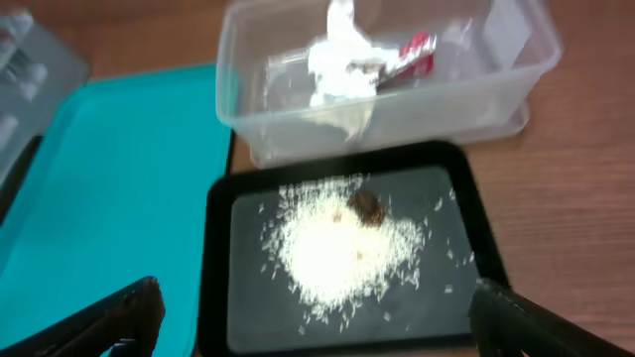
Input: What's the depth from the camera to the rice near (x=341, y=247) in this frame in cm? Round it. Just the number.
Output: 33
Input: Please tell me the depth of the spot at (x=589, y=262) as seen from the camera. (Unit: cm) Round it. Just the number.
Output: 29
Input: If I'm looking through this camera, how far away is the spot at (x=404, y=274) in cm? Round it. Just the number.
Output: 31
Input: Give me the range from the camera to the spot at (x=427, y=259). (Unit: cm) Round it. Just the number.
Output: 31
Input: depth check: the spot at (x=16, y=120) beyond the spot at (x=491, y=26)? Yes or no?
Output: yes
